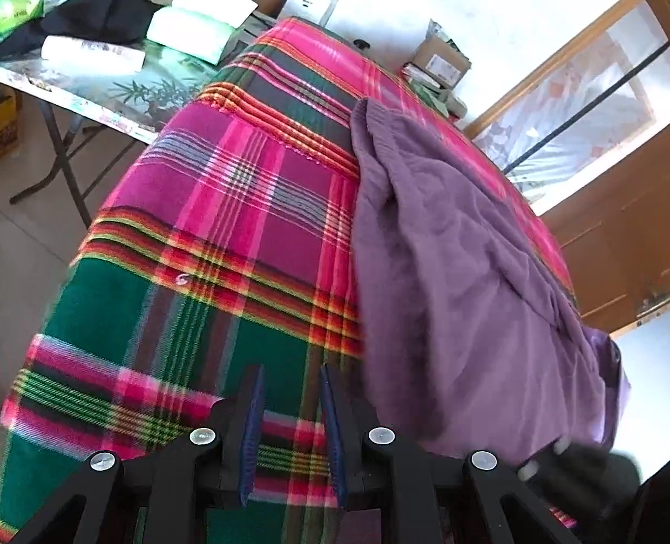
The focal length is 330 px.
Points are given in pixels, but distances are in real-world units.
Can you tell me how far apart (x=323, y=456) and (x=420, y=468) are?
80mm

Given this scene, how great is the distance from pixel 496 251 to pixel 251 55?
0.945 ft

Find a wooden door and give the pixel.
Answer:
(649, 196)

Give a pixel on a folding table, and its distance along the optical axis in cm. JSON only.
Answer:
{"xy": [93, 77], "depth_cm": 28.1}

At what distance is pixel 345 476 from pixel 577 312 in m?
0.72

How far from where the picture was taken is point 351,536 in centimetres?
12.2

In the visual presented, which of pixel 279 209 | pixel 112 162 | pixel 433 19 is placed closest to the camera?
pixel 279 209

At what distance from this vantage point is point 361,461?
7.6 cm

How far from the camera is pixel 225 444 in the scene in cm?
7.2

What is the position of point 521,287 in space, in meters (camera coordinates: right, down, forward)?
(0.203, 0.014, 0.319)

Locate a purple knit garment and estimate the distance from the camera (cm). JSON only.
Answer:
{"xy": [449, 266], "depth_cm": 23.5}

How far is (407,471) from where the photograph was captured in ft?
0.22

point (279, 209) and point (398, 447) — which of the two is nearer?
point (398, 447)

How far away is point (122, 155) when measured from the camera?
31.76 inches

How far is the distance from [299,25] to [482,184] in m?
0.32

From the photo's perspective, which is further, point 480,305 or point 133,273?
point 480,305

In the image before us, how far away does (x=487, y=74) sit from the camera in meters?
1.13

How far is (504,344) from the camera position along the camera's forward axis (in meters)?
0.26

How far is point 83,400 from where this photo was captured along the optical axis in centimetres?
8.7

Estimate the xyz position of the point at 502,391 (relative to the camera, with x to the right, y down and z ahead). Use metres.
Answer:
(0.136, 0.092, 0.230)
